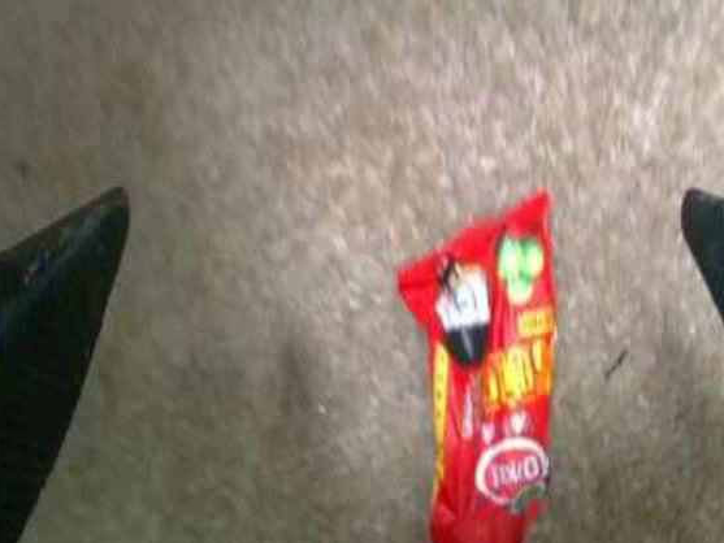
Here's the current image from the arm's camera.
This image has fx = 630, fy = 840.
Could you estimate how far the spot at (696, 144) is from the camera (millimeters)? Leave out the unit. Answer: 182
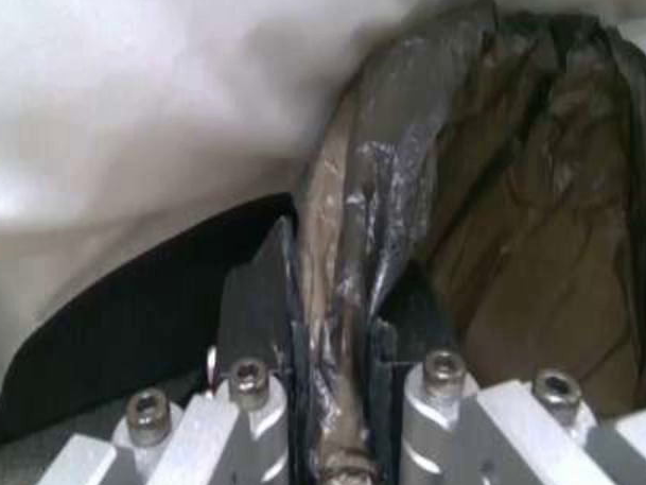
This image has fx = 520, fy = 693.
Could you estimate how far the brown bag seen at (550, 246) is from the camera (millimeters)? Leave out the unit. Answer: 206
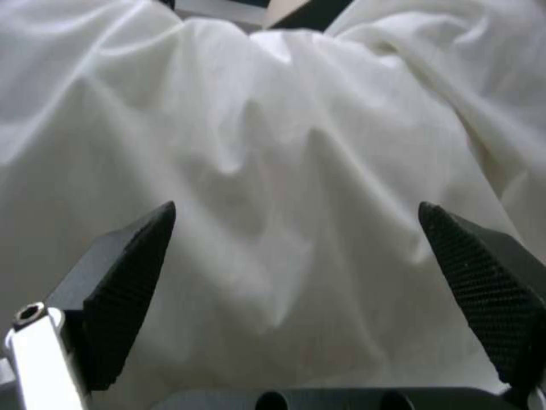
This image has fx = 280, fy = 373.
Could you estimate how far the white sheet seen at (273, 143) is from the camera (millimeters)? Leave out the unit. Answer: 177
